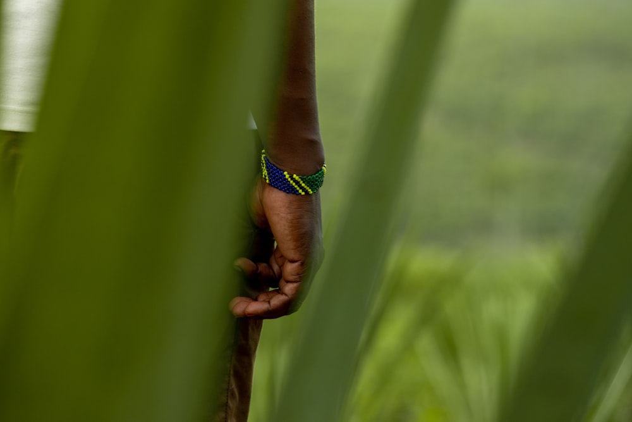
[request] Longest visible extent of the beaded bracelet? (in m) Answer in JSON.
[reply] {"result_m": 0.060}
[request] From this vantage point, how far off is the beaded bracelet? (in m) Answer in JSON.
[reply] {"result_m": 0.997}
